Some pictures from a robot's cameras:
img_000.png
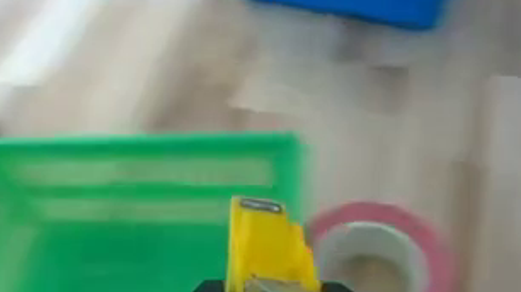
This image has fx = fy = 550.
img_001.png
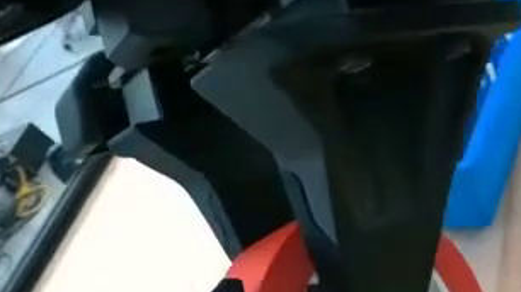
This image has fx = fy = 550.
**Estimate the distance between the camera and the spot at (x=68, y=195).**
52.5 cm

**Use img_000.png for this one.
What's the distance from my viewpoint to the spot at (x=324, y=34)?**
34.4 cm

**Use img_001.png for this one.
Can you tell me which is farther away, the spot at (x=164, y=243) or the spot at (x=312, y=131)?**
the spot at (x=164, y=243)

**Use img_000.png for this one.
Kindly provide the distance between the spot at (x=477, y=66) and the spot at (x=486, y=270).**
12.3 cm

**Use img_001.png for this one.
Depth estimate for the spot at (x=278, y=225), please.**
13.5 cm

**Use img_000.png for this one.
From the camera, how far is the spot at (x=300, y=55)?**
33.5 cm

